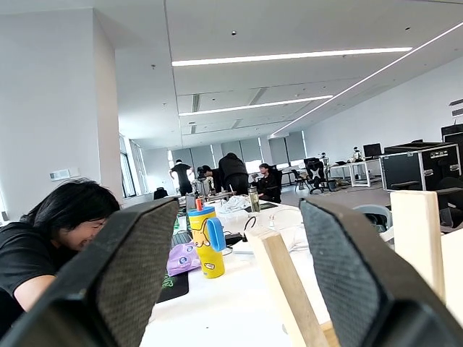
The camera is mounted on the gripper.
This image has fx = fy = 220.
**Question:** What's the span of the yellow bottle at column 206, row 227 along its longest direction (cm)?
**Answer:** ~20.6 cm

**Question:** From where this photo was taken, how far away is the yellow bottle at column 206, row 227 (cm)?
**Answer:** ~63.5 cm

